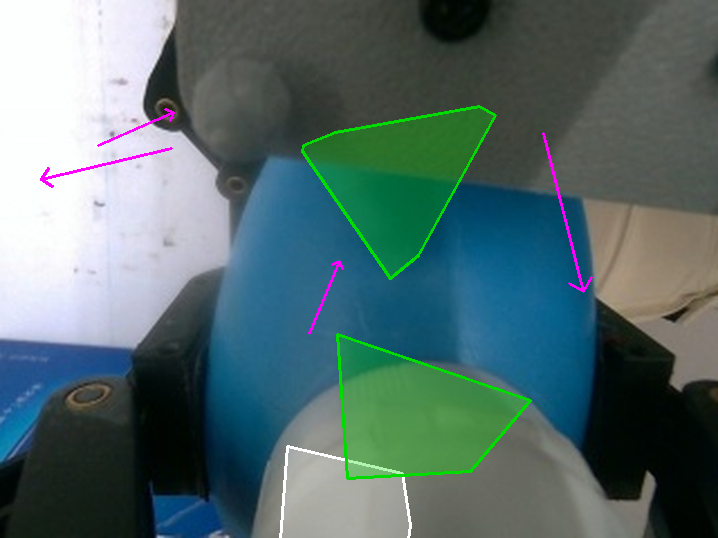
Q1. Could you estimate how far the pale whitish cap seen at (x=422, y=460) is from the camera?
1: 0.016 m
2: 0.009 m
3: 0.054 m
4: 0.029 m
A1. 3

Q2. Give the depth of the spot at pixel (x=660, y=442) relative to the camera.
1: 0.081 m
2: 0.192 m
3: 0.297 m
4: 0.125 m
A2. 1

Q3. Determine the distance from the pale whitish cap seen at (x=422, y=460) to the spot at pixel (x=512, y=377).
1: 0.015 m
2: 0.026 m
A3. 2

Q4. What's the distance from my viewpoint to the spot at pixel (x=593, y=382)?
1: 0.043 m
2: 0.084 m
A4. 2

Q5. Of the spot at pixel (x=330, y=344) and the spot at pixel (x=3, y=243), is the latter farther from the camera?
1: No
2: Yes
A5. 2

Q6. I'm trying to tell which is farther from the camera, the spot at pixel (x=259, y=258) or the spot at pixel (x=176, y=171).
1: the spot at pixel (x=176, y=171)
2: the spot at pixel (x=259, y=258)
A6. 1

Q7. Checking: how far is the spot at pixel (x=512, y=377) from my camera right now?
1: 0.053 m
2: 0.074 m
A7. 2

